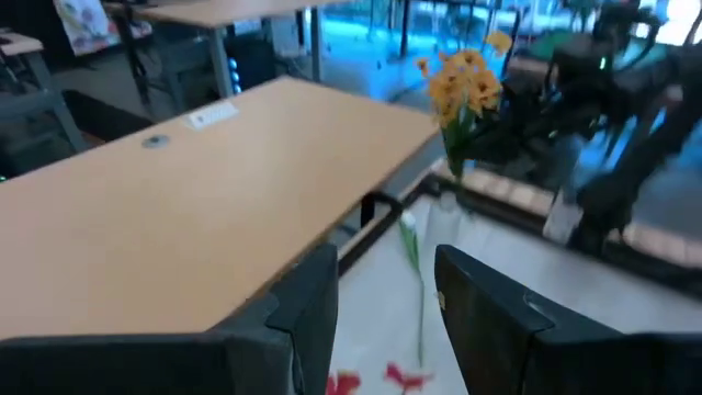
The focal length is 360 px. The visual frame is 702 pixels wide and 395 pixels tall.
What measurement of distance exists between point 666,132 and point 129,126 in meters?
3.595

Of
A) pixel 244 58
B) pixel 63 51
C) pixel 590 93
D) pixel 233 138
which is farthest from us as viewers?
pixel 63 51

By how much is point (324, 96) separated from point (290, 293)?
1375 millimetres

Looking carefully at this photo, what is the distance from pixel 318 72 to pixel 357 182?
3227mm

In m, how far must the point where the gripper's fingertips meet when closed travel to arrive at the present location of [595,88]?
0.487

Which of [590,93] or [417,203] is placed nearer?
[590,93]

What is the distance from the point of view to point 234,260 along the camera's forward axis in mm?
674

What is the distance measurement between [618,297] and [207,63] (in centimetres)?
375.8

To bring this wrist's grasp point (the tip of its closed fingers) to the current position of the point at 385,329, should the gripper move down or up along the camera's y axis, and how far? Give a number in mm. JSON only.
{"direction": "down", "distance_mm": 194}

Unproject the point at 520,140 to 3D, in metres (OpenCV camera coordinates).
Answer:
(0.222, -0.080, 0.473)

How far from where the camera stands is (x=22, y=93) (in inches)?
86.45

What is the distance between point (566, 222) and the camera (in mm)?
763

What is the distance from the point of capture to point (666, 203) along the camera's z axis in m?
2.330

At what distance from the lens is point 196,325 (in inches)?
22.01

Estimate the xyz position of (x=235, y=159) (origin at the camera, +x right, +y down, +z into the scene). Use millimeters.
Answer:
(-326, -113, 971)

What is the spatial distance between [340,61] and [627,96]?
440.7 centimetres

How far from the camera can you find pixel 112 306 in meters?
0.582

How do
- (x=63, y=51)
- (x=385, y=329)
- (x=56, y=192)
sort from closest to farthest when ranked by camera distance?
(x=385, y=329) < (x=56, y=192) < (x=63, y=51)

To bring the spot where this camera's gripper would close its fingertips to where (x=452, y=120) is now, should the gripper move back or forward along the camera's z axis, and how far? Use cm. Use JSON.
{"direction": "forward", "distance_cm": 36.9}

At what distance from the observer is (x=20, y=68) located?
213.2 centimetres

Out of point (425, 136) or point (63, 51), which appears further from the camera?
point (63, 51)

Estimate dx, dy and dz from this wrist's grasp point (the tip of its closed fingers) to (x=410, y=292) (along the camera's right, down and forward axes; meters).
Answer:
(0.094, 0.149, 0.543)

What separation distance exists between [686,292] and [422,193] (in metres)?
0.542

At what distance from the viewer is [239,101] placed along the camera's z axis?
1309 millimetres

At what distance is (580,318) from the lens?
0.206 feet

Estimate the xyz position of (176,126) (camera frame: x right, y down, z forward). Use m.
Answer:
(-0.567, -0.236, 1.123)

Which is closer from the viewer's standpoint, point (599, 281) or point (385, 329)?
point (385, 329)
